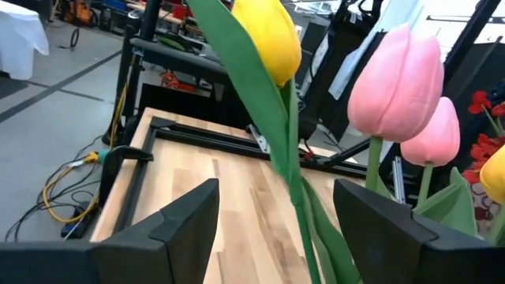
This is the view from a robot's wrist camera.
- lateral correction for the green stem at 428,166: right
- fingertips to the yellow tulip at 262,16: left: 1 centimeter, up: 7 centimeters, forward: 2 centimeters
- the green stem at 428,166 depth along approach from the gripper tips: 6 centimeters
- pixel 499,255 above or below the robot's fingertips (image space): below
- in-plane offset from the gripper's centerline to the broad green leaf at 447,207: right: 9 centimeters, down: 2 centimeters
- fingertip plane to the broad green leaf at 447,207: 2 centimeters
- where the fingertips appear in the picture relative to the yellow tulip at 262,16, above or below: below
